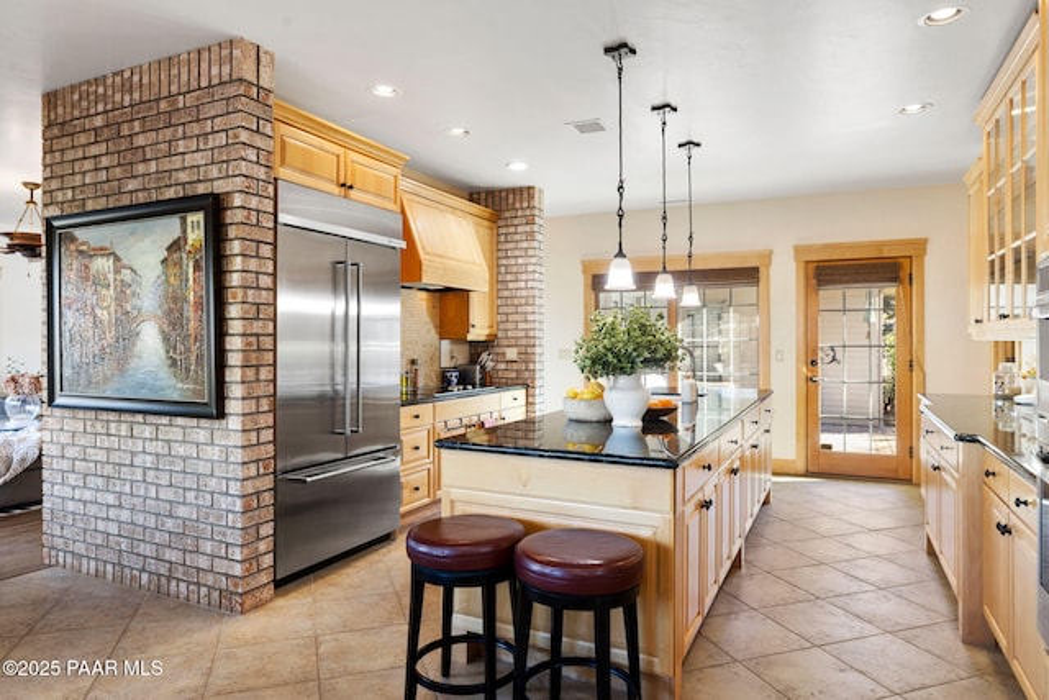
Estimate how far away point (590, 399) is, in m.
3.076
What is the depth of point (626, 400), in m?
2.812
